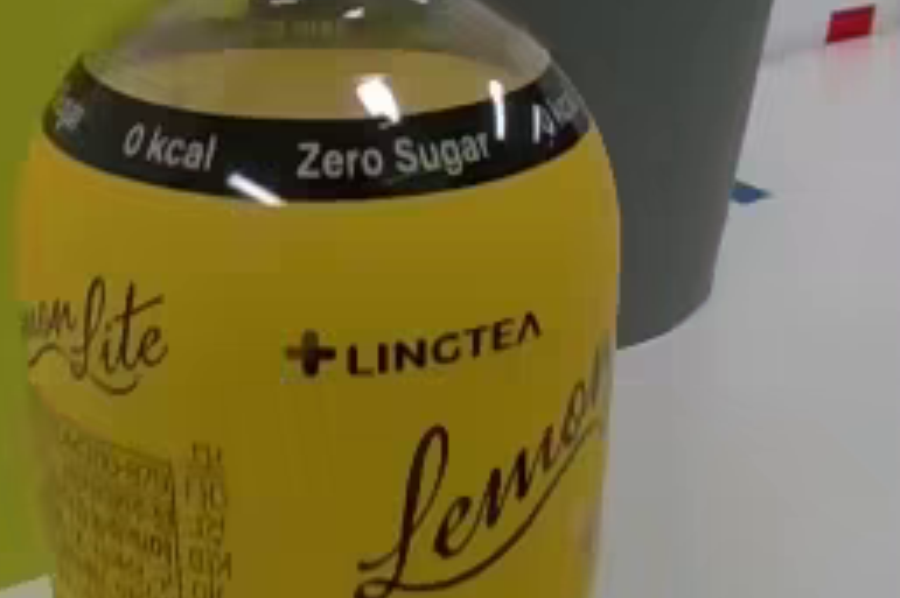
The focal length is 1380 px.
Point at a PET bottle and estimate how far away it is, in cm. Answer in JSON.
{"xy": [313, 557], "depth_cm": 12.4}
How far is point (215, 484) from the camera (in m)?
0.122
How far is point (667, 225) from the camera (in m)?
0.430
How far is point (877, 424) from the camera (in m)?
0.393
